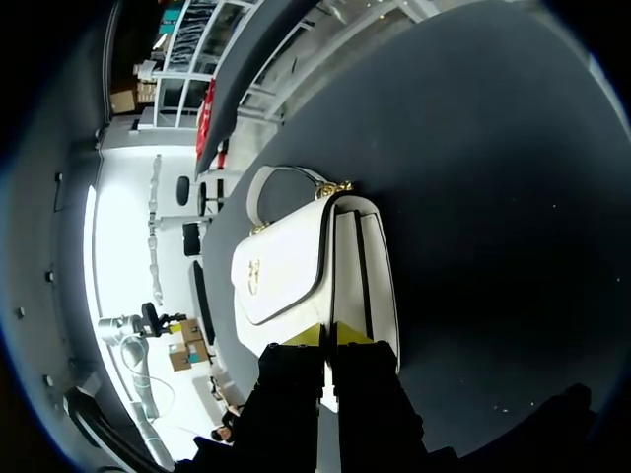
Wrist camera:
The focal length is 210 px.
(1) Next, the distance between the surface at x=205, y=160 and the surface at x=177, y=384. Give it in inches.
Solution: 126
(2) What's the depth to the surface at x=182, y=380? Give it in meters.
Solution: 2.08
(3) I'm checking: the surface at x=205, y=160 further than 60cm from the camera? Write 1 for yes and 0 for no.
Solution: 1
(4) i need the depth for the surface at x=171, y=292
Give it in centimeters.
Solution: 226
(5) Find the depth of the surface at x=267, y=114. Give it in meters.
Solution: 1.56
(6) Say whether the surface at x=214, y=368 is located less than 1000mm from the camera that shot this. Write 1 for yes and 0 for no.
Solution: 0
